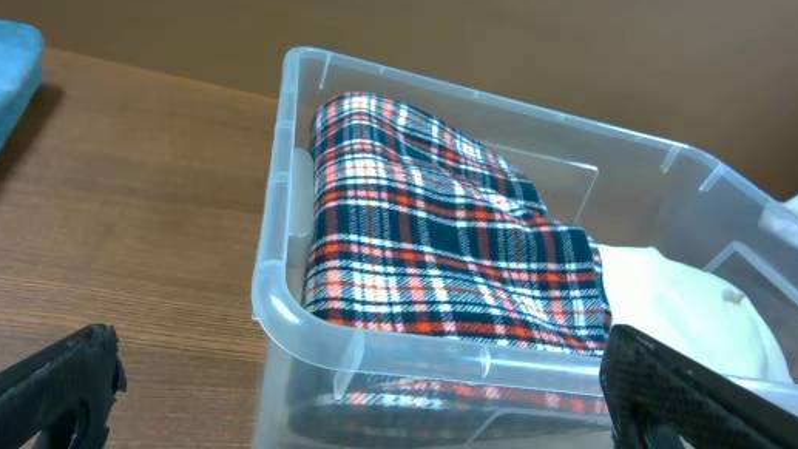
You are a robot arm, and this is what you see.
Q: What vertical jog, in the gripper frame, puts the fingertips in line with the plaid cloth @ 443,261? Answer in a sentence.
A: The TCP, moving up or down in the gripper's frame to center on the plaid cloth @ 443,261, needs to go 7.5 centimeters down.
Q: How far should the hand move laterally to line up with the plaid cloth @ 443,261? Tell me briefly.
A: 3.9 centimeters right, roughly.
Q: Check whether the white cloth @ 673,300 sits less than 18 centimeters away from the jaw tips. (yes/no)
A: no
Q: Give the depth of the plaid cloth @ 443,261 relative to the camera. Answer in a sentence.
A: The depth is 24.6 centimeters.
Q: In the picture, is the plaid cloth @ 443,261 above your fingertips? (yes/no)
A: Yes.
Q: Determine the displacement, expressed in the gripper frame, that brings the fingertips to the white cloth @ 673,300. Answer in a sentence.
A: It's 21.6 centimeters right, 16.1 centimeters down and 20.3 centimeters forward.
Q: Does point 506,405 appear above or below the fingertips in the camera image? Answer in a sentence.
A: Point 506,405 appears below the fingertips in the camera image.
